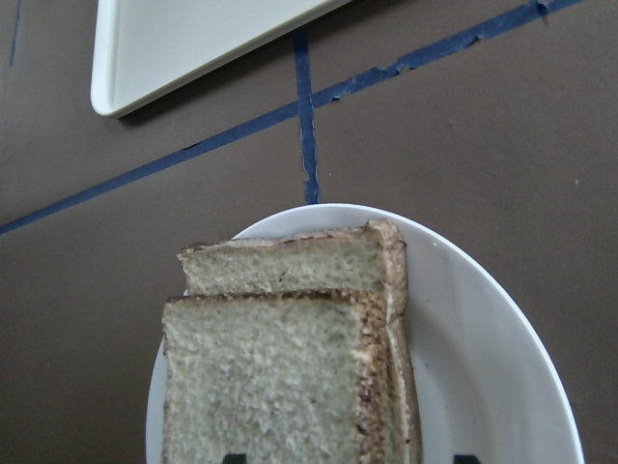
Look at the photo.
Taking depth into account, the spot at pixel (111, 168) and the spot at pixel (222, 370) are two hundred forty-two millimetres apart.
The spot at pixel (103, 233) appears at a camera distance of three hundred fifty-one millimetres.
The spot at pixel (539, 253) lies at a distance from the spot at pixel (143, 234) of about two hundred fifty-seven millimetres.
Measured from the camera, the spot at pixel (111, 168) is three hundred sixty-one millimetres away.
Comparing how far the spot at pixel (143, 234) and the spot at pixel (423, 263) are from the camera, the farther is the spot at pixel (143, 234).
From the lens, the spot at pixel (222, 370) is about one hundred eighty-five millimetres away.
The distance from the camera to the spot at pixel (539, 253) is one hundred eighty millimetres.
